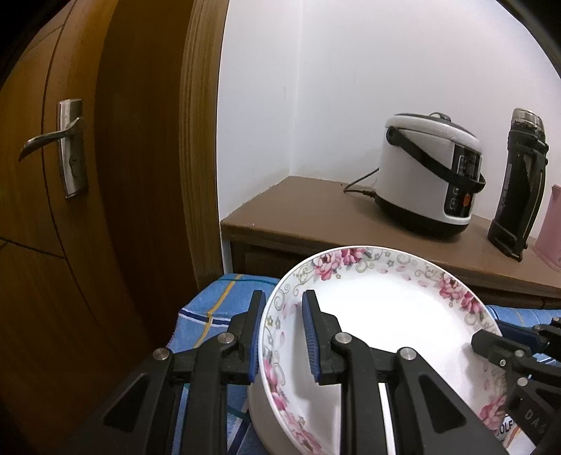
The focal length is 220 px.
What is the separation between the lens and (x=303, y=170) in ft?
2.027

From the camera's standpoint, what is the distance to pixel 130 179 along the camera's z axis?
0.726 feet

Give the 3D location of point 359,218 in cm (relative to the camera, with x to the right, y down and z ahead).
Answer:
(13.1, -3.9, 35.2)

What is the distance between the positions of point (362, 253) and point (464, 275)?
0.222 m

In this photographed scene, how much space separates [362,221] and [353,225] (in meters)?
0.029

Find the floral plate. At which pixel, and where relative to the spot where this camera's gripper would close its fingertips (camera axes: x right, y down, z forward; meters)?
[379,315], offset (0.069, 0.018, 0.006)

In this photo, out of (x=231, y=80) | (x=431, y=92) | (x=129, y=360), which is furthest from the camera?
(x=431, y=92)

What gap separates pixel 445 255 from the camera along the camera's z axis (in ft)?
0.840

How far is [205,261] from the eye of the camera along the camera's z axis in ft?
0.890

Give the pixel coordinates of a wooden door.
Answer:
[70,174]

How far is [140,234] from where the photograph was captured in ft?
0.845

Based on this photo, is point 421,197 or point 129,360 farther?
point 129,360

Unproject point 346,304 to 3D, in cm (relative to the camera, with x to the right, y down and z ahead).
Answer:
(4.5, 4.4, 14.2)

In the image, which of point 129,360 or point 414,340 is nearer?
point 414,340

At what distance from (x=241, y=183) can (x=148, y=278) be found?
0.721 feet

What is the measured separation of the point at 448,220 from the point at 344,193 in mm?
265

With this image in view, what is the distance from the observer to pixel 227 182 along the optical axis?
29.4 cm

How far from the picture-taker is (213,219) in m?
0.268

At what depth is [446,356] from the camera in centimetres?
10.5
